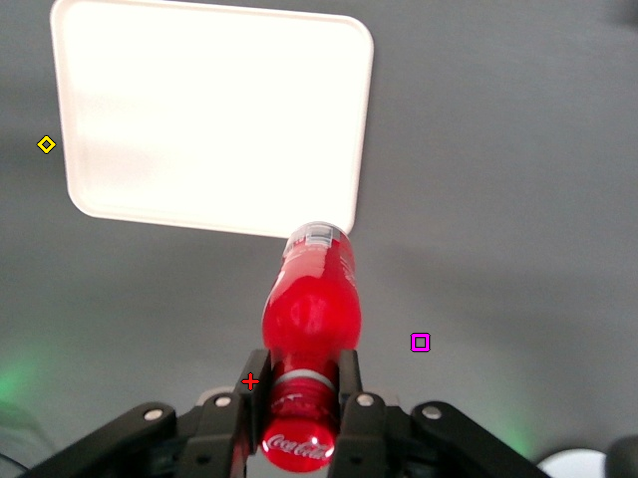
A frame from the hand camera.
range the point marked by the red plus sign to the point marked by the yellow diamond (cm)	52.6
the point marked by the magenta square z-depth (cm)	54.6
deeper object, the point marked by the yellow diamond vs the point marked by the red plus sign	point marked by the yellow diamond
